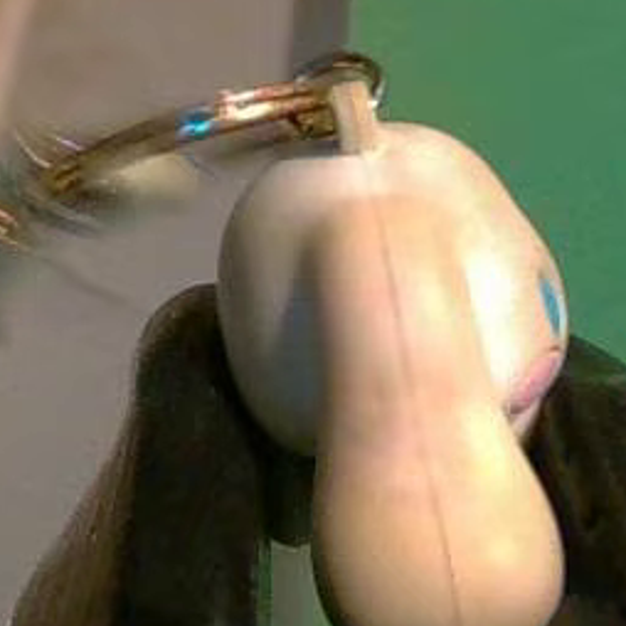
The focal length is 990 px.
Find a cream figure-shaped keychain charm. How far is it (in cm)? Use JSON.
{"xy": [405, 378], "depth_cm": 6.5}
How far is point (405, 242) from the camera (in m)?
0.069
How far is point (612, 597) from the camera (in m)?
0.063
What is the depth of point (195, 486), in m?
0.067
